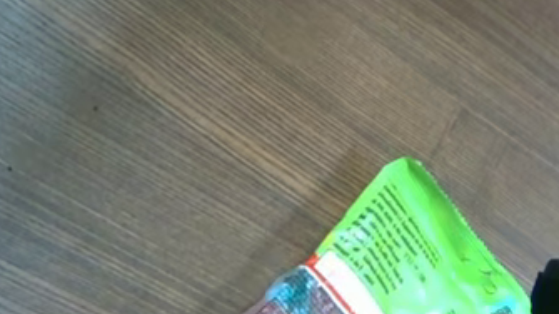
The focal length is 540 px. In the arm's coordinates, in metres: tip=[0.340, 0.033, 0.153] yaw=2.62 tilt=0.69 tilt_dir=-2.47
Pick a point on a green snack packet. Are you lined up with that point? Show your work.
Green snack packet: pixel (401, 298)
Going straight down, the gripper lands at: (158, 232)
Gap right in the image ≈ 0.115 m
Gap up in the image ≈ -0.031 m
Image right, in the arm's axes = (cos(yaw), sin(yaw)) = (cos(2.62), sin(2.62)) = (-0.867, 0.498)
Image up, in the arm's axes = (-sin(yaw), cos(yaw)) = (-0.498, -0.867)
Move = gap right × image right + gap up × image up = 0.115 × (-0.867, 0.498) + (-0.031) × (-0.498, -0.867) = (-0.084, 0.084) m
Goal = tip + move = (0.340, 0.033) + (-0.084, 0.084) = (0.256, 0.117) m
Length of the move = √((-0.084)² + 0.084²) = 0.119 m
Lined up (within 0.02 m)? 0.119 ≥ 0.02, so no
